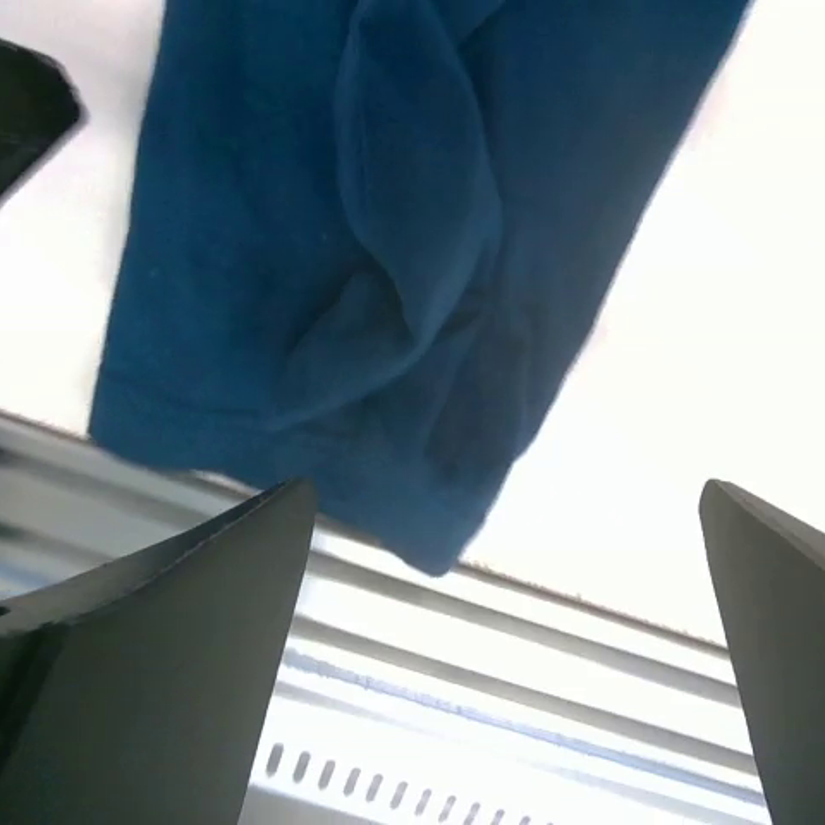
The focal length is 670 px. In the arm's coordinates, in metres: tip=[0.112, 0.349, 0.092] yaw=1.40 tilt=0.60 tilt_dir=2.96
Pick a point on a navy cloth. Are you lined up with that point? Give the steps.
Navy cloth: at (389, 198)
Where the gripper would land if lowered straight down: (502, 406)
Offset right in the image ≈ -0.034 m
Offset up in the image ≈ 0.067 m
Image right, in the arm's axes = (cos(yaw), sin(yaw)) = (cos(1.40), sin(1.40)) = (0.170, 0.985)
Image up, in the arm's axes = (-sin(yaw), cos(yaw)) = (-0.985, 0.170)
Move = offset right * image right + offset up * image up = -0.034 * (0.170, 0.985) + 0.067 * (-0.985, 0.170) = (-0.072, -0.022) m
Target = tip + move = (0.112, 0.349) + (-0.072, -0.022) = (0.040, 0.327) m
Length of the move = sqrt((-0.072)^2 + (-0.022)^2) = 0.075 m
Lined up (within 0.02 m)? 0.075 >= 0.02, so no
